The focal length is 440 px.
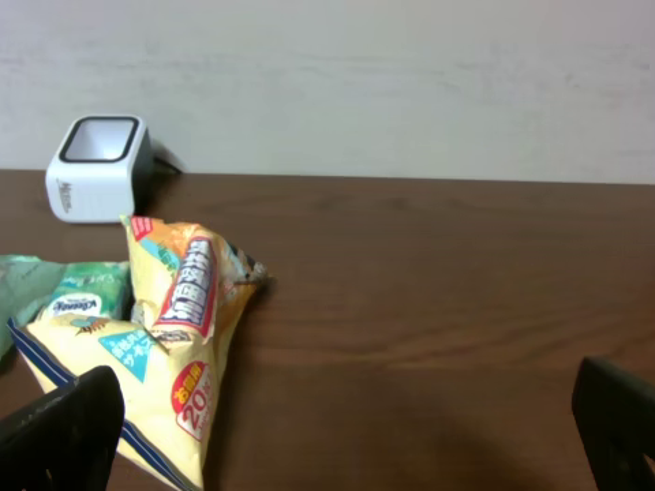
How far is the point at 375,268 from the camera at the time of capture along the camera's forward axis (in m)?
0.421

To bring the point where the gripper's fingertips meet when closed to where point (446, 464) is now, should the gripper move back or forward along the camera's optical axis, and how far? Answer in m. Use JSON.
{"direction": "forward", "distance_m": 0.159}

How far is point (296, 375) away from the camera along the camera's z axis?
12.23 inches

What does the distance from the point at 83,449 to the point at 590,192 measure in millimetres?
637

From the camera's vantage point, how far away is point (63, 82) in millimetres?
552

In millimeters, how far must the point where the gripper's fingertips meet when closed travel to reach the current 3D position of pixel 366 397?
212

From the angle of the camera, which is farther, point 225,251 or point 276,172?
point 276,172

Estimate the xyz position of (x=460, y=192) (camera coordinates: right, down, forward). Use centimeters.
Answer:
(17.1, -6.7, 56.3)

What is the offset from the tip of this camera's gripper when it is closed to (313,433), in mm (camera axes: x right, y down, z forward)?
(-11, 81, 177)

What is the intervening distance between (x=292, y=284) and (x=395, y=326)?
10.2 centimetres

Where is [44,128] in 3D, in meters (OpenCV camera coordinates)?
(-0.369, -0.152, 0.583)

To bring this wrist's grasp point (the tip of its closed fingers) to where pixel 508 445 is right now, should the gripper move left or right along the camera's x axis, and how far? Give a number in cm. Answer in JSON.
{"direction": "right", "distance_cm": 10.7}

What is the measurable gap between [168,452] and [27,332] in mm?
95

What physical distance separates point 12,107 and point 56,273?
330 millimetres

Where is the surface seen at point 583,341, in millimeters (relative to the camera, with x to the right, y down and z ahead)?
(200, 75, 338)

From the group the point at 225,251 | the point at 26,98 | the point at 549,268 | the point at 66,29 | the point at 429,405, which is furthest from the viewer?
the point at 26,98

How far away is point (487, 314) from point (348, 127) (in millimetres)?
313

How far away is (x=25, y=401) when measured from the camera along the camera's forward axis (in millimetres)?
291

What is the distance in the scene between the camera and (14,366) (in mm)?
317

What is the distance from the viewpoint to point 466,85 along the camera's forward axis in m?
0.541

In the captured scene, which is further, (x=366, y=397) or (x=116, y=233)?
(x=116, y=233)

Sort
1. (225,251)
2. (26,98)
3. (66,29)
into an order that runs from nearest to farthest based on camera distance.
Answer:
(225,251) < (66,29) < (26,98)

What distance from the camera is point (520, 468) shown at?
0.825 feet

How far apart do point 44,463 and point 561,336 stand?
359 millimetres

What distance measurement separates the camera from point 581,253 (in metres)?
0.445

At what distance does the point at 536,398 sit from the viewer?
0.293m
